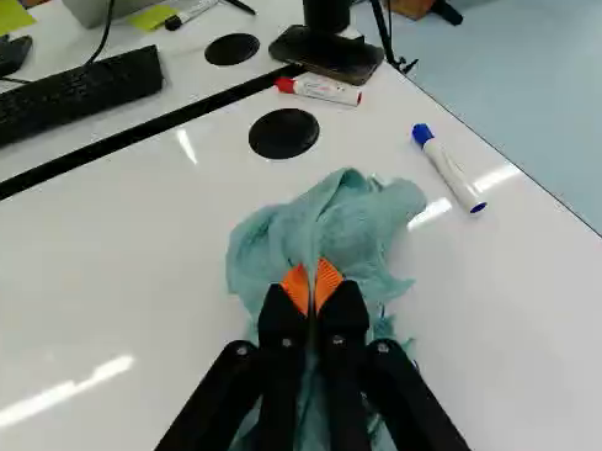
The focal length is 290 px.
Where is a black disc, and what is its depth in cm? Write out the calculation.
Position in the image: (286, 132)
Opposite edges: (250, 145), (316, 122)
Span in the image = √((316 − 250)² + (145 − 122)²) = 70 px
Actual span ≈ 8.8 cm
Depth = focal length × actual span ÷ span in the image = 290 × 8.8 ÷ 70 = 36.5 cm
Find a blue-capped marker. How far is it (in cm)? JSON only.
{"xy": [465, 194], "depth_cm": 28.8}
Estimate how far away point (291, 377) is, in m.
0.110
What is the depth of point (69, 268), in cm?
30.1
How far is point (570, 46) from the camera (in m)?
1.617
